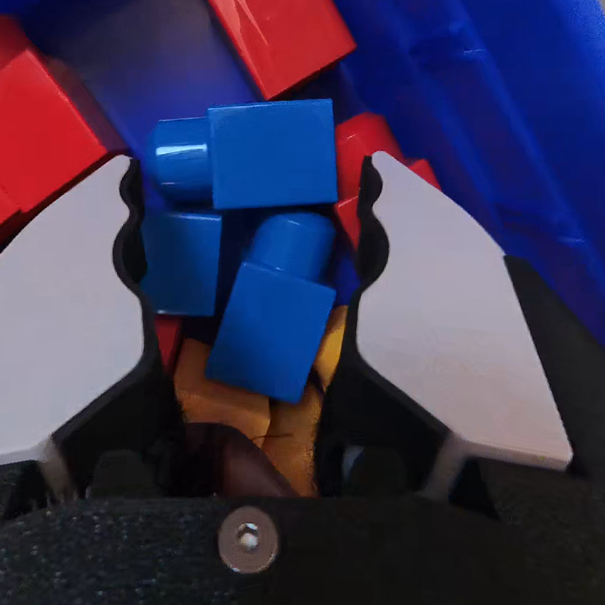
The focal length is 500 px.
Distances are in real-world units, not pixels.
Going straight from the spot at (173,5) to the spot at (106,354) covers thirteen centimetres.
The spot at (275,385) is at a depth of sixteen centimetres.
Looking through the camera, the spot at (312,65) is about fourteen centimetres away.
